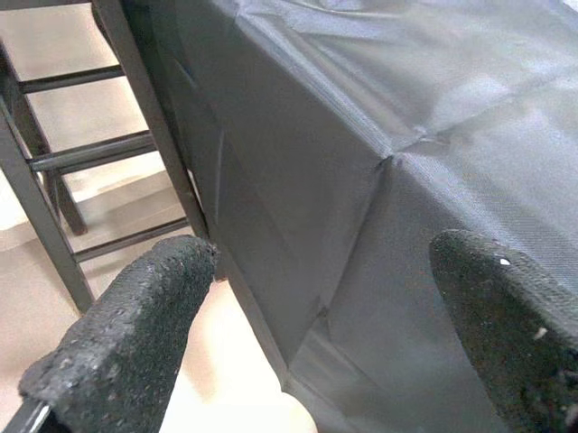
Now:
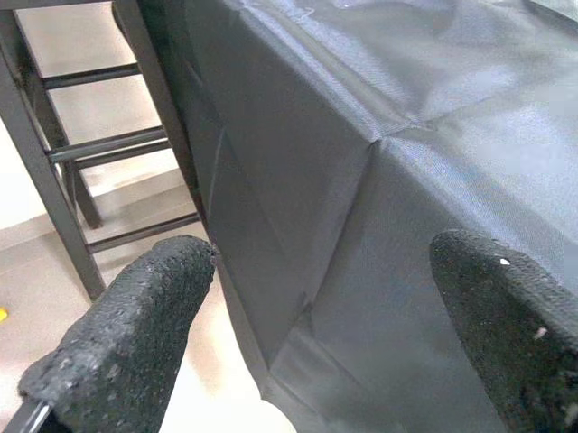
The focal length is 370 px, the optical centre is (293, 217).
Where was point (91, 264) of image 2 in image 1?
[78, 273]
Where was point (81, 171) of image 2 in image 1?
[64, 177]
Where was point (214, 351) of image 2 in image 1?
[207, 356]
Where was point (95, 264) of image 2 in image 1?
[81, 273]
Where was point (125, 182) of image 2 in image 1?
[109, 187]
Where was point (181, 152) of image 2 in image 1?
[169, 155]
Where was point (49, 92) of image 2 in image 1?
[27, 96]
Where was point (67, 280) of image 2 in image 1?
[52, 290]
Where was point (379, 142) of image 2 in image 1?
[392, 157]
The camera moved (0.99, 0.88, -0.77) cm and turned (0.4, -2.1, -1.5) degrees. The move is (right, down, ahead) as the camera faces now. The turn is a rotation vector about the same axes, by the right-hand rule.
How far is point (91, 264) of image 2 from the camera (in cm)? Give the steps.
Same point in image 1: (78, 273)
Lens distortion: small
With the camera's turn undone = (78, 273) rotated by (-0.4, 2.1, 1.5) degrees = (94, 269)
Shift in y = 269 - 264 = 5 px, too small to triangulate
Estimated depth ≈ 71.2 cm
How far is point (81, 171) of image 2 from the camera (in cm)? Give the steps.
Same point in image 1: (64, 177)
Lens distortion: small
With the camera's turn undone = (64, 177) rotated by (-0.4, 2.1, 1.5) degrees = (84, 175)
Shift in y = 175 - 171 = 4 px, too small to triangulate
Estimated depth ≈ 87.3 cm
